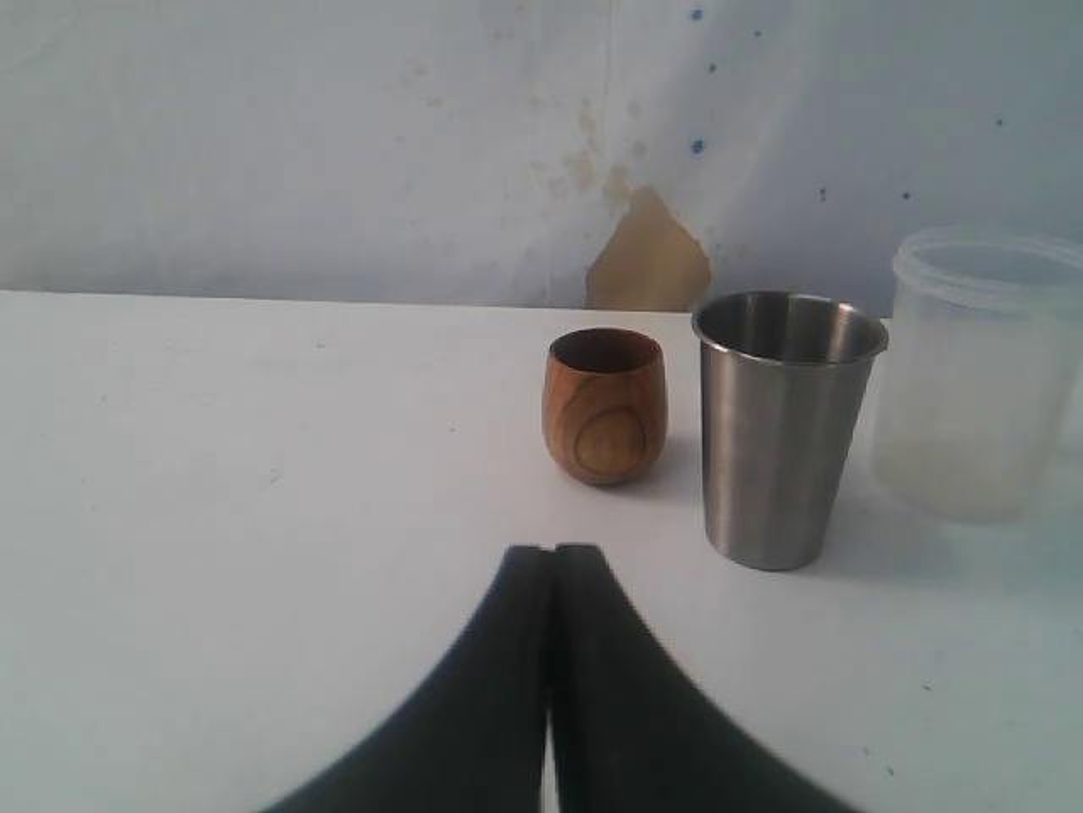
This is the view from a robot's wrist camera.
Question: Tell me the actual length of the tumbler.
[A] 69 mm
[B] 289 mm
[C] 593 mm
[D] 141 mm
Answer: [D]

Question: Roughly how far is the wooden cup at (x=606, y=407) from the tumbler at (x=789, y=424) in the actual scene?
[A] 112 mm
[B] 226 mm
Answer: [A]

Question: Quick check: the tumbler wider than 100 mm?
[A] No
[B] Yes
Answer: [A]

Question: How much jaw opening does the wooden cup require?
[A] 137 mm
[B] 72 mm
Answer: [B]

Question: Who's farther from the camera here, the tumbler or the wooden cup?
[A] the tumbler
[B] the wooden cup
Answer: [B]

